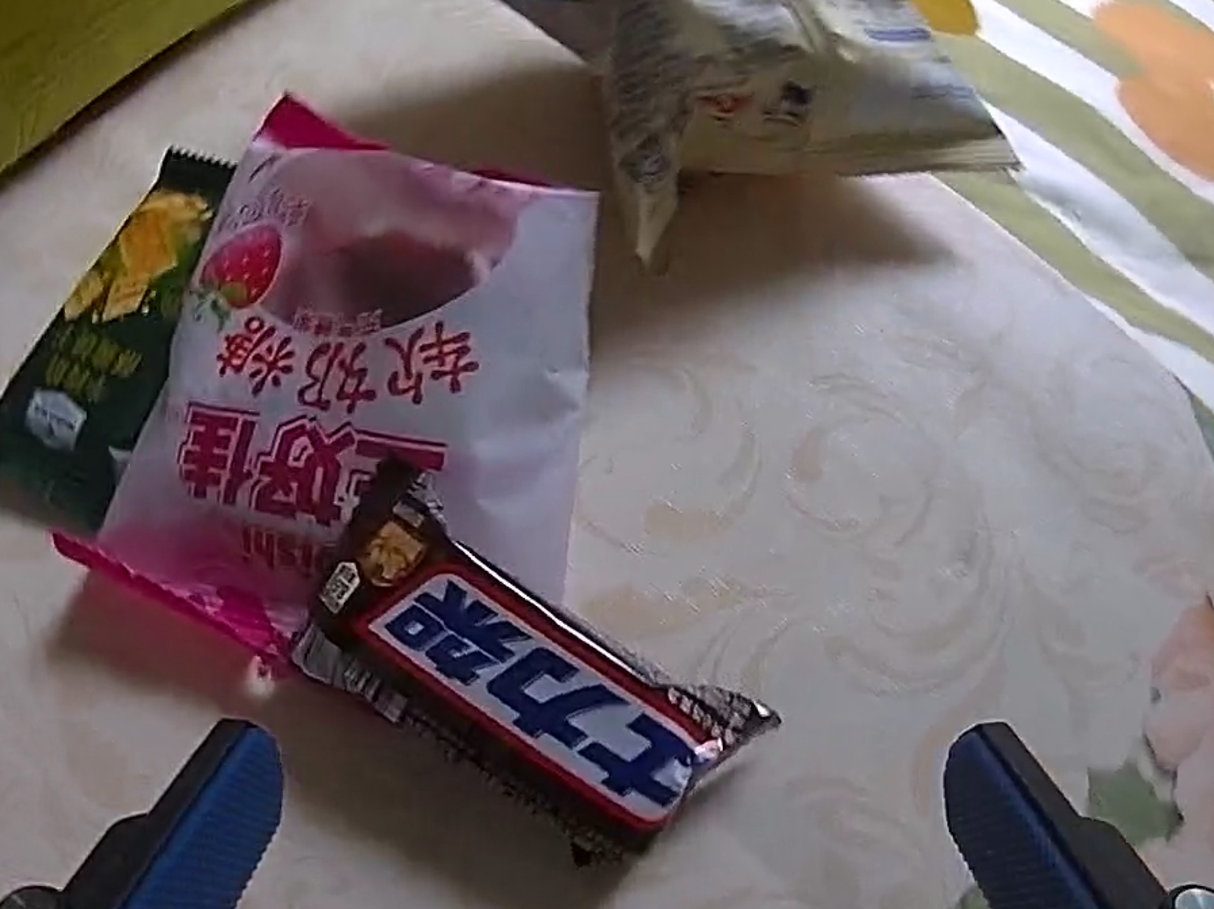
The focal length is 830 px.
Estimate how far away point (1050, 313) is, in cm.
18.2
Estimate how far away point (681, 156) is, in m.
0.168
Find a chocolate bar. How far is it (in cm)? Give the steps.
Pixel: (421, 629)
Edge pixels: (335, 554), (688, 794)
Size in pixels = sqrt((688 - 335)**2 + (794 - 554)**2) = 427 px
Real size ~ 6.8 cm
Distance = focal length * real size / size in pixels = 830 * 6.8 / 427 = 13.2 cm
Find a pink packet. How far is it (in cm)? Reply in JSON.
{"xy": [376, 299], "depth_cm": 14.8}
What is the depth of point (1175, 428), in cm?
16.8
